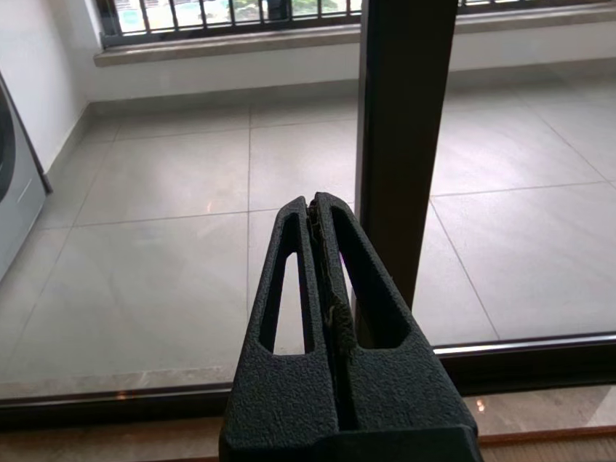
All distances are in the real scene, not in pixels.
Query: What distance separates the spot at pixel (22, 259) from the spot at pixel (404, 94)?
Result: ~127 cm
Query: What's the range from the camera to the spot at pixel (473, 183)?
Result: ~157 cm
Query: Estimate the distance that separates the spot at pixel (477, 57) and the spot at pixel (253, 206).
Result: ~122 cm
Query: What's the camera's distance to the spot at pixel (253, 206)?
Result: ~152 cm
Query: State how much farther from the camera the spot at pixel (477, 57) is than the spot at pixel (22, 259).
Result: ~69 cm
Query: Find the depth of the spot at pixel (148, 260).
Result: ~134 cm
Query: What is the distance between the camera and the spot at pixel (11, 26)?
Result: ~140 cm
